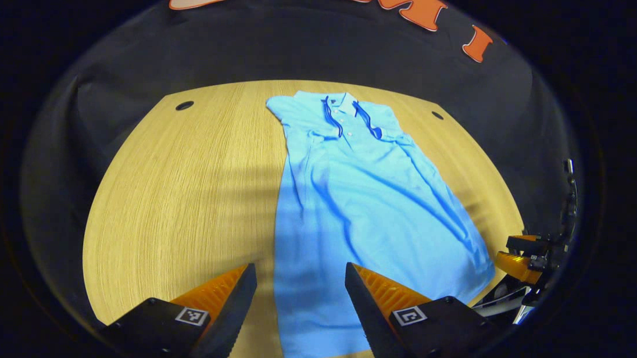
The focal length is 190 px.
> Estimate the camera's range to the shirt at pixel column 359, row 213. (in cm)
roughly 24.0 centimeters
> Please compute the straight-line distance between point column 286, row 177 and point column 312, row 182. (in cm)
roughly 3.9 centimeters
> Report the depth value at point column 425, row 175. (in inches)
roughly 12.4 inches
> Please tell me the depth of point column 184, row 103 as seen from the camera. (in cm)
roughly 39.7 centimeters
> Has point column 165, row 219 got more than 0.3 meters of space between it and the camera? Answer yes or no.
no
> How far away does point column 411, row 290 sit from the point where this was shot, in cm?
roughly 9.1 centimeters
